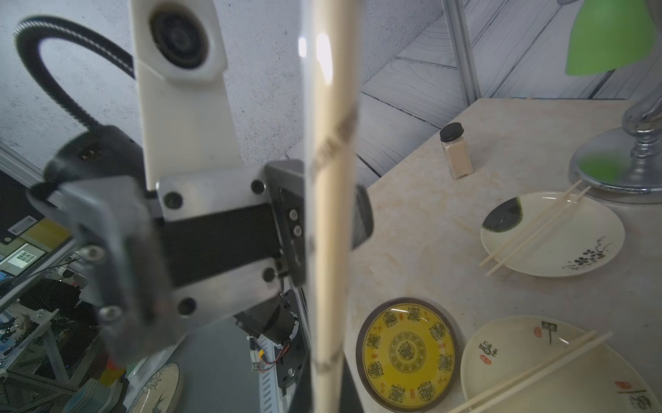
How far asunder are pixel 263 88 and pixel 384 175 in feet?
1.252

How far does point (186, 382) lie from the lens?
0.557 metres

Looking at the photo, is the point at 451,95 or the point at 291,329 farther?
the point at 451,95

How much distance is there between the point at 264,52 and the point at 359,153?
0.334 meters

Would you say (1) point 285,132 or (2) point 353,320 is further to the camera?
(1) point 285,132

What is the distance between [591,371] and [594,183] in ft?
0.811

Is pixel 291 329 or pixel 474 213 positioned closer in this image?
pixel 474 213

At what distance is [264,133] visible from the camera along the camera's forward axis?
0.591 metres

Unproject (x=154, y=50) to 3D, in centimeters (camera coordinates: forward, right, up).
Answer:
(9.3, -6.9, 6.3)

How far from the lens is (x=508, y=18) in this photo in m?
0.525

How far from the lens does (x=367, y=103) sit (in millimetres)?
635

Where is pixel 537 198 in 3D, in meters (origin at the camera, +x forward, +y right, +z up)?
(0.374, 0.340, 0.032)

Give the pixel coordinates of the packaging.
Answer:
[328, 214]

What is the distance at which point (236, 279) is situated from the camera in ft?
0.375

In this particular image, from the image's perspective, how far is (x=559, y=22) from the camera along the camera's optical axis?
0.462 meters

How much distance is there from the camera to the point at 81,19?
0.435m

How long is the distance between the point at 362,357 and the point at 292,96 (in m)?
0.548

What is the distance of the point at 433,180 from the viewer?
21.59 inches
